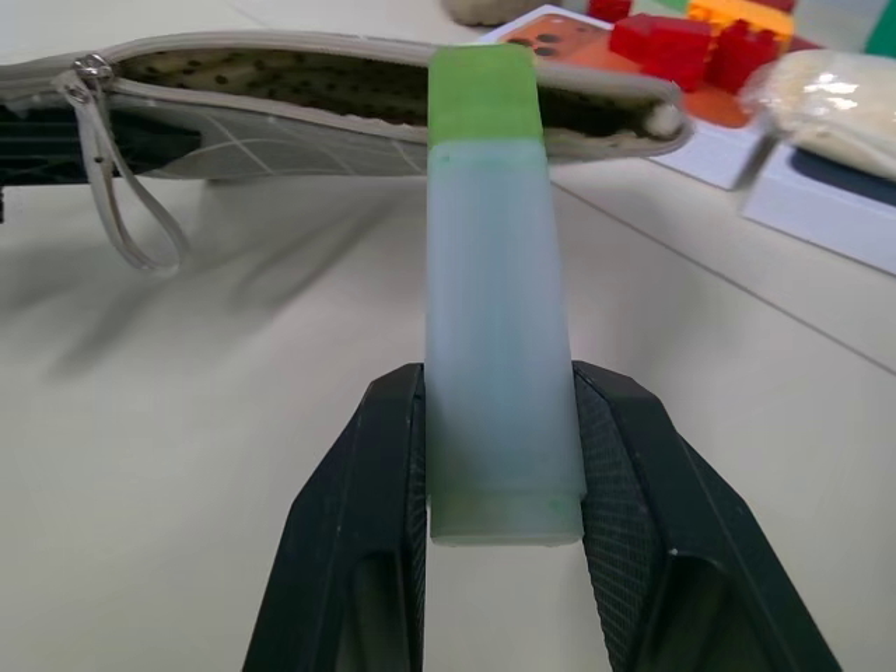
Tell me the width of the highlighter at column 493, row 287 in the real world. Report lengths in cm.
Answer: 2.3 cm, roughly.
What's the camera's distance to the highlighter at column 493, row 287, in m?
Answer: Estimated at 0.095 m.
